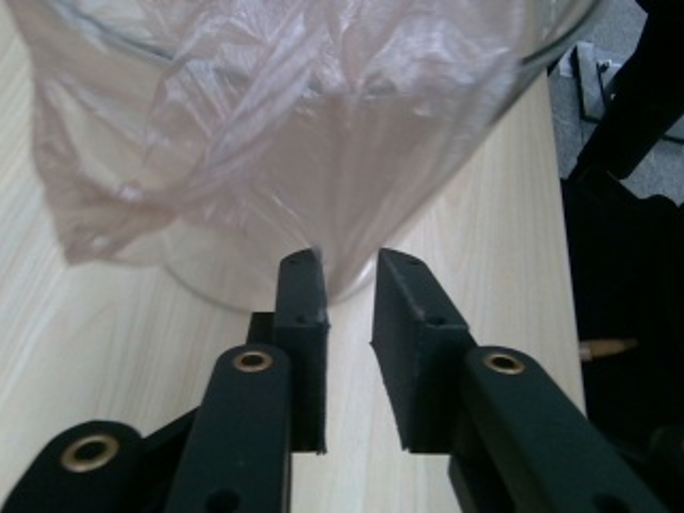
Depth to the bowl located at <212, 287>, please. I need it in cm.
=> approximately 22.7 centimetres
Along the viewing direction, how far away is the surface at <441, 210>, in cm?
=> approximately 27.3 centimetres
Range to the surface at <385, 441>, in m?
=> approximately 0.211 metres
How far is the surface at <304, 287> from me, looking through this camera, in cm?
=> approximately 9.3 centimetres
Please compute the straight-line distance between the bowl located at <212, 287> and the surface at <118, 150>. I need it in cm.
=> approximately 9.6 centimetres
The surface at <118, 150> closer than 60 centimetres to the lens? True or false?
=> true
